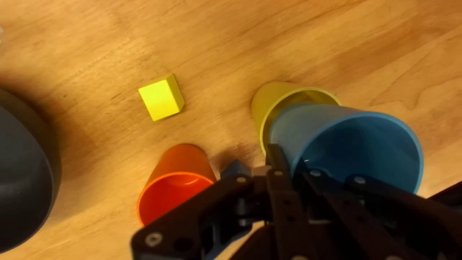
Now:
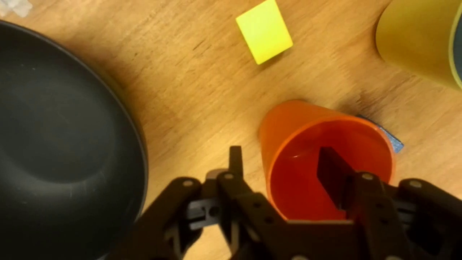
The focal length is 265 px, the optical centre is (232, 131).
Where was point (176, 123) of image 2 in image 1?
[93, 149]
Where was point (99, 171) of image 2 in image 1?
[24, 178]
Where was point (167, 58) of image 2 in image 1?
[90, 102]
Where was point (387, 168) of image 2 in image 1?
hidden
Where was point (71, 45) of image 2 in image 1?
[13, 83]
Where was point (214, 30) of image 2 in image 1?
[129, 88]
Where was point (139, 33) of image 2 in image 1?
[69, 82]
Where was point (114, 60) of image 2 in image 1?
[47, 98]
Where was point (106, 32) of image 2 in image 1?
[42, 77]
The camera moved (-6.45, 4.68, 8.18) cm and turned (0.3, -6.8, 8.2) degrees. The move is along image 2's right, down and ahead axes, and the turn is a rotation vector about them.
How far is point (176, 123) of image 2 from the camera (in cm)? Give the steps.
In image 1: (93, 149)
Lens distortion: small
With the camera's turn undone = (93, 149) rotated by (-0.3, 6.8, -8.2) degrees = (135, 166)
Disparity in y = 166 − 123 = 43 px
Pixels from centre = 166 − 131 = 35 px
Depth = (focal length × move down − pixels from centre × move ahead) / disparity = (265 × 4.68 − 35 × 8.18) / 43 = (1240.2 − 286.3) / 43 = 953.9 / 43 = 22.2 cm
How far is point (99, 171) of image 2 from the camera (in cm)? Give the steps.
In image 1: (24, 178)
Lens distortion: small
With the camera's turn undone = (24, 178) rotated by (-0.3, 6.8, -8.2) degrees = (78, 201)
Disparity in y = 201 − 171 = 30 px
Pixels from centre = 201 − 131 = 70 px
Depth = (focal length × move down − pixels from centre × move ahead) / disparity = (265 × 4.68 − 70 × 8.18) / 30 = (1240.2 − 572.6) / 30 = 667.6 / 30 = 22.3 cm
